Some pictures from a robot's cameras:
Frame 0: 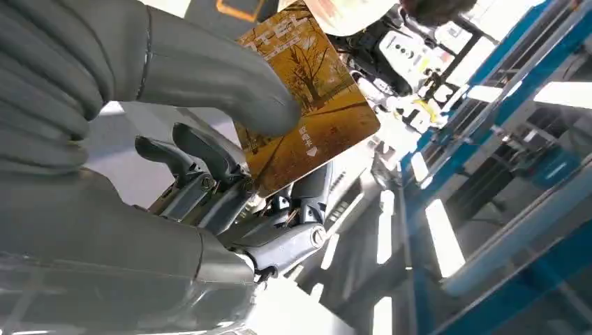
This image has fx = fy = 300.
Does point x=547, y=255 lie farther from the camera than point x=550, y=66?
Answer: No.
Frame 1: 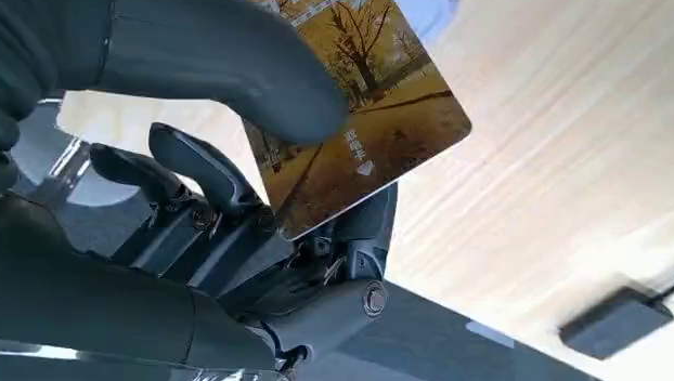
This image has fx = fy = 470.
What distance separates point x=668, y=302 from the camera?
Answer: About 37 cm.
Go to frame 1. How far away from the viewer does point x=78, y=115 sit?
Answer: About 24 cm.
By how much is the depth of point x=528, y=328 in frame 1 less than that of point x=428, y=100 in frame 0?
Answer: 172 cm.
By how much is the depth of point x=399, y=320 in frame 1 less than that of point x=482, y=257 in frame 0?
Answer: 71 cm.
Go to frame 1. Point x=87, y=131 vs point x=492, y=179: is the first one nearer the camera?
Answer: Yes.
